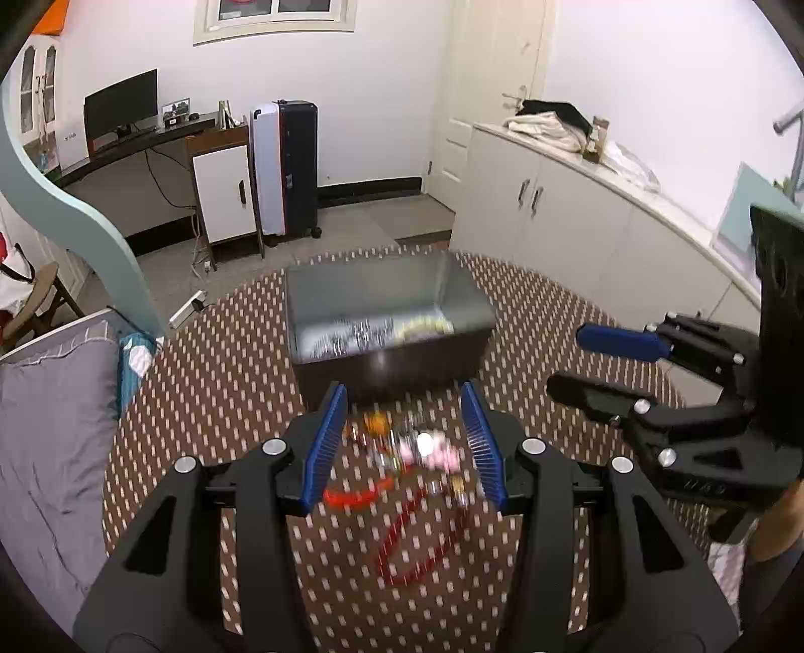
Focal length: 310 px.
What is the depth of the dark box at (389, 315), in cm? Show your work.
Actual size ≈ 11.4 cm
Endpoints: (383, 258), (399, 398)
Size in pixels = sqrt((399 - 383)^2 + (398 - 258)^2) = 141 px
Depth = focal length * actual size / size in pixels = 310 * 11.4 / 141 = 25.1 cm
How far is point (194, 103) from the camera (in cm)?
121.2
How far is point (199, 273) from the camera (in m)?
1.392
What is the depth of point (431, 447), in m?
0.195
